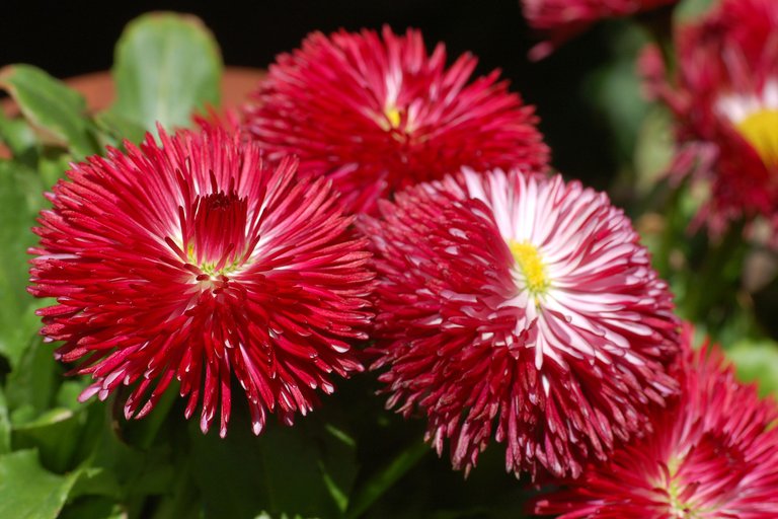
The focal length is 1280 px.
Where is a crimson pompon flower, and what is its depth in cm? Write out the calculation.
Location: (203, 278)
Edge pixels: (35, 229), (367, 323)
Size in the image = √((367 - 35)² + (323 - 229)²) = 345 px
Physical size ≈ 4.5 cm
Depth = focal length · physical size / size in the image = 1280 · 4.5 / 345 = 16.7 cm
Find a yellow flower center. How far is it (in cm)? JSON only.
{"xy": [530, 266], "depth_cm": 18.1}
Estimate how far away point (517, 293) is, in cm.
17.7
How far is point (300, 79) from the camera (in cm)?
19.6
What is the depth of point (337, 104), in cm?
19.3
